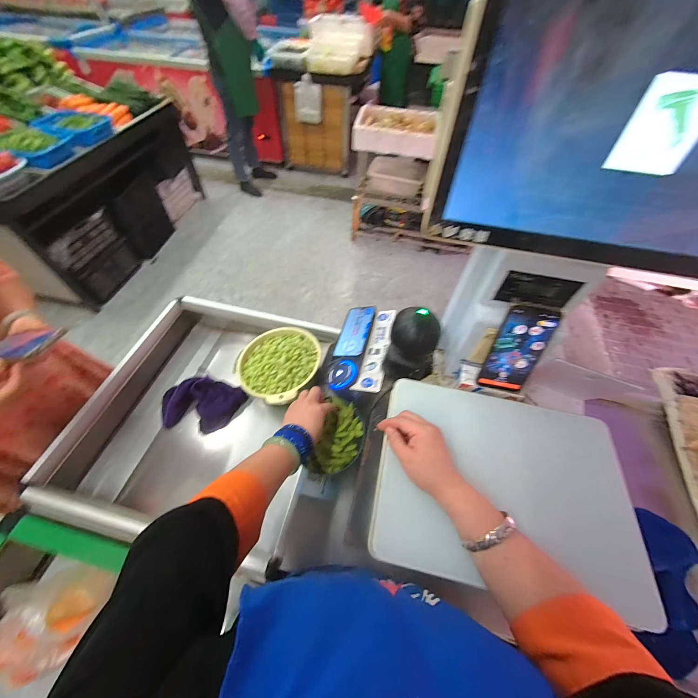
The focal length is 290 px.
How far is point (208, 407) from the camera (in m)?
0.68
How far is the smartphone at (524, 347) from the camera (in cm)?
46.6
